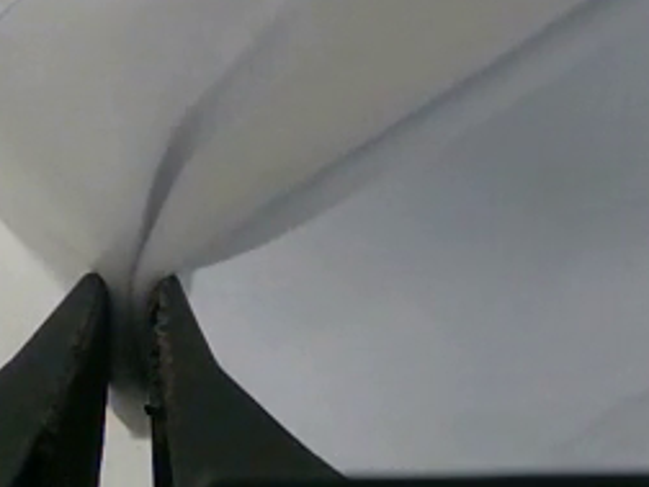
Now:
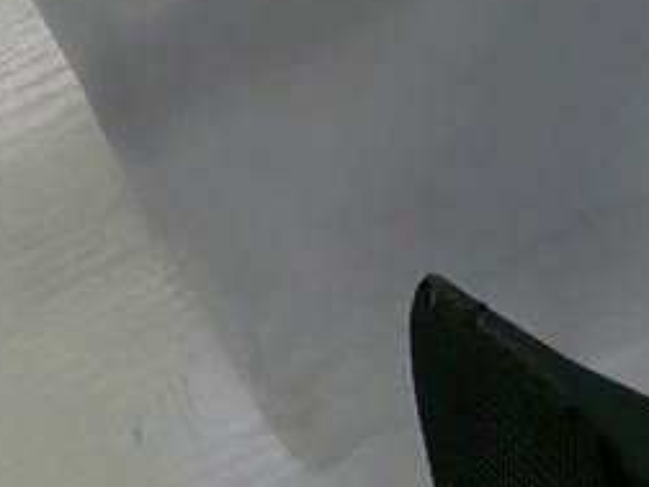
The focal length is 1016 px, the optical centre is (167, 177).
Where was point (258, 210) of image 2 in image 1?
[170, 268]
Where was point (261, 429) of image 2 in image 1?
hidden
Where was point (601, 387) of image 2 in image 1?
on the gripper
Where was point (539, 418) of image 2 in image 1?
on the gripper
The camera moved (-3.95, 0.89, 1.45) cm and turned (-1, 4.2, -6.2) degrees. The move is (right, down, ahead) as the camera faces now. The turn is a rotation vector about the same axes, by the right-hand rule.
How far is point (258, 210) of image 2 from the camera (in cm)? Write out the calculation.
Same point in image 1: (170, 268)
Lens distortion: small
Without the rotation = (170, 268) rotated by (1, -4.2, 6.2) degrees = (87, 246)
Disparity in x = 87 − 258 = -171 px
Pixels from centre = 87 − 167 = -80 px
Depth = (focal length × move right − pixels from centre × move ahead) ÷ disparity = (1016 × (-3.95) − (-80) × 1.45) ÷ (-171) = (-4013.2 − (-116)) ÷ (-171) = -3897.2 ÷ (-171) = 22.8 cm
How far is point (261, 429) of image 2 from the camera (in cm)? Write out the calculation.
Same point in image 1: hidden, so can't triangulate
Depth by eye ≈ 24.2 cm
